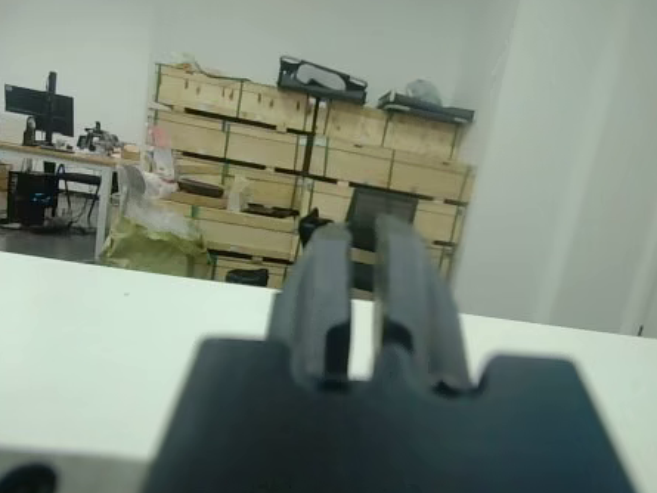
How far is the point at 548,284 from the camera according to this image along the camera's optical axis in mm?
2557

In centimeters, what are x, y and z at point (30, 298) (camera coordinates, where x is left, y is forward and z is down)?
(32.3, 49.4, 5.8)

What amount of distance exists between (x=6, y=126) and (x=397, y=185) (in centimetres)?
268.4

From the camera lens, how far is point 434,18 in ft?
9.883

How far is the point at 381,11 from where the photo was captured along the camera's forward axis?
9.906 ft

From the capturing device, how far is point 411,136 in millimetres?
2684

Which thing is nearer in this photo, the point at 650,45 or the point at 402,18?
the point at 650,45

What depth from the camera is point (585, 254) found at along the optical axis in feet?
8.202

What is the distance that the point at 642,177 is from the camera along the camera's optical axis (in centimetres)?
240.7

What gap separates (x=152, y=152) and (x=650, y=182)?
2.904 metres

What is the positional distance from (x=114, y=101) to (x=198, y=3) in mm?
1144

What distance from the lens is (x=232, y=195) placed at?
2.697 meters

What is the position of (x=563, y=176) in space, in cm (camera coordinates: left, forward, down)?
(-137.3, 247.1, -41.2)

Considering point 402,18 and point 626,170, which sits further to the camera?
point 402,18

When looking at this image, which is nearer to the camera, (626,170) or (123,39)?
(626,170)

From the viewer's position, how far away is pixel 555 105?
242.7 centimetres

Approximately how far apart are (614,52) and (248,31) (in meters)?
2.265

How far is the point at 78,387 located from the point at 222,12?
3219 mm

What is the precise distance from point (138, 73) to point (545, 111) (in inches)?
120.13

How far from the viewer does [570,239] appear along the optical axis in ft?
8.200

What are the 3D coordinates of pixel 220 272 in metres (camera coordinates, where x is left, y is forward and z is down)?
(0.604, 2.500, 0.148)
